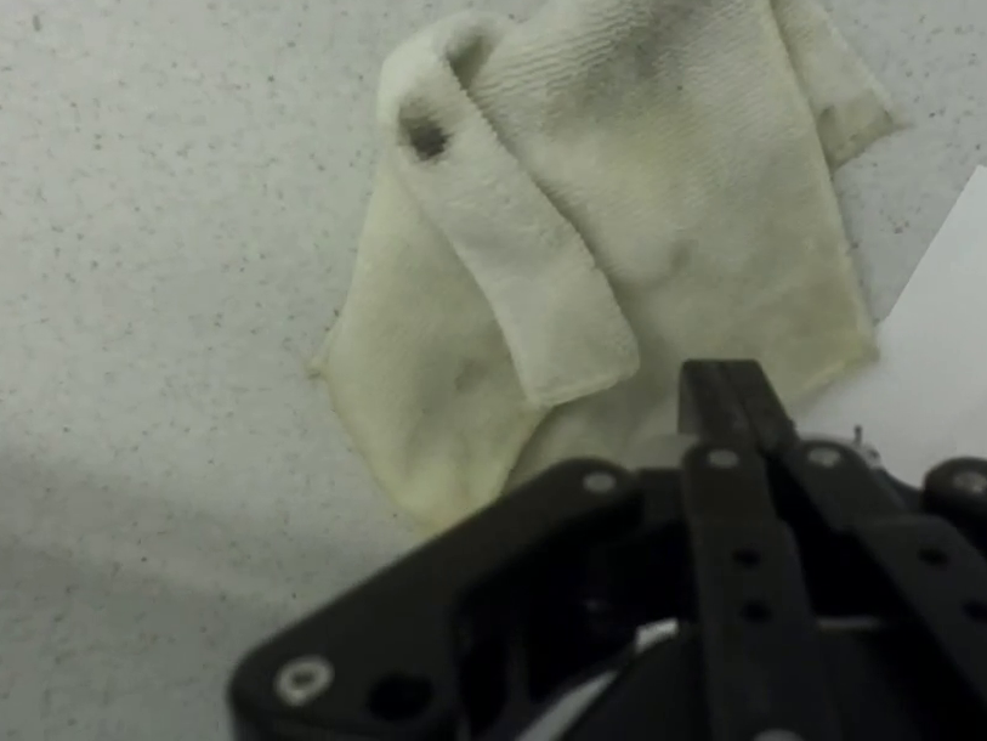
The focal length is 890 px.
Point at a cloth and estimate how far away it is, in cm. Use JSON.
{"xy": [605, 235], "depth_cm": 27.2}
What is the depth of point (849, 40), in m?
0.248
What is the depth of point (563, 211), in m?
0.266
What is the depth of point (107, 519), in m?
0.322
